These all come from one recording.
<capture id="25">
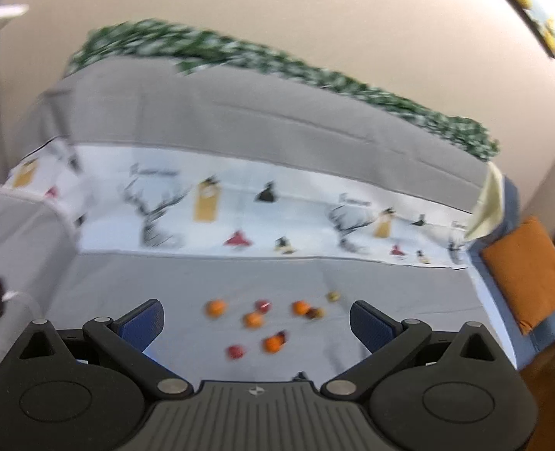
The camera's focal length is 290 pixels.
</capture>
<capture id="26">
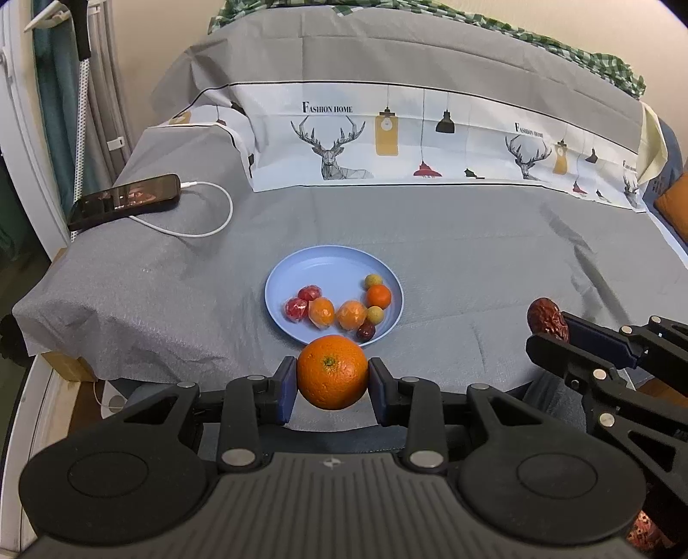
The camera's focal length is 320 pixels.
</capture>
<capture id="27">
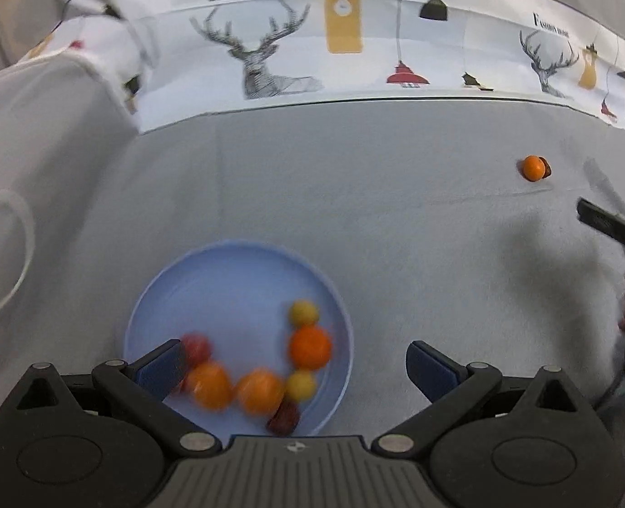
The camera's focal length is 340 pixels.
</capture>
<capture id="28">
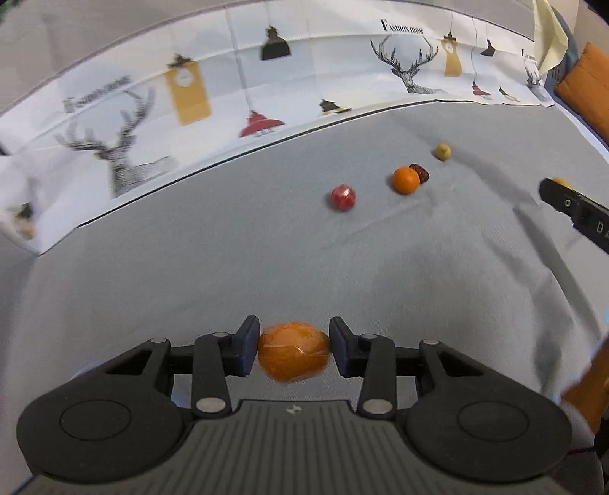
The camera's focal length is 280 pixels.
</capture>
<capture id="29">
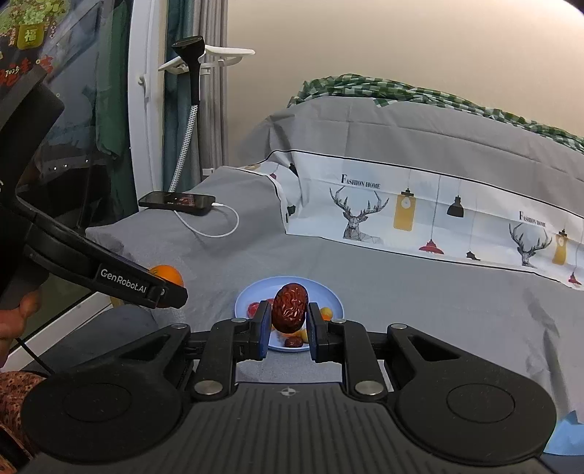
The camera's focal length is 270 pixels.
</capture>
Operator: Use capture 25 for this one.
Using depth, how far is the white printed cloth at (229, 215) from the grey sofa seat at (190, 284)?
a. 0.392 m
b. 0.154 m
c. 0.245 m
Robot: c. 0.245 m
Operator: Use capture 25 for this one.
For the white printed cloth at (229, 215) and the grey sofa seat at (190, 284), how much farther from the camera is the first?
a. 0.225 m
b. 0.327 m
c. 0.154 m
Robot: c. 0.154 m
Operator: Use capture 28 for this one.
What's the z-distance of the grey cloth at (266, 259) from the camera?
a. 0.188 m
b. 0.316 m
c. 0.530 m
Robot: b. 0.316 m
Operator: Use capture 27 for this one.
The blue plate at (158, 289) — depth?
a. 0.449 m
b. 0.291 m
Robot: b. 0.291 m
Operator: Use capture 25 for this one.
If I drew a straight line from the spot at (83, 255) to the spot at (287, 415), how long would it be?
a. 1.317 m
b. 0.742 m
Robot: b. 0.742 m
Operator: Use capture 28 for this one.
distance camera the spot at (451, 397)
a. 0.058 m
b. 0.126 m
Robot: a. 0.058 m
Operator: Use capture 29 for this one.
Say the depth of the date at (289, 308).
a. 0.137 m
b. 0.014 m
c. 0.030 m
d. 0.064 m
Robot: a. 0.137 m
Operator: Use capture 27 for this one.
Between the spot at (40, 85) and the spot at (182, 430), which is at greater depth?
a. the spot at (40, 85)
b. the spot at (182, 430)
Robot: a. the spot at (40, 85)
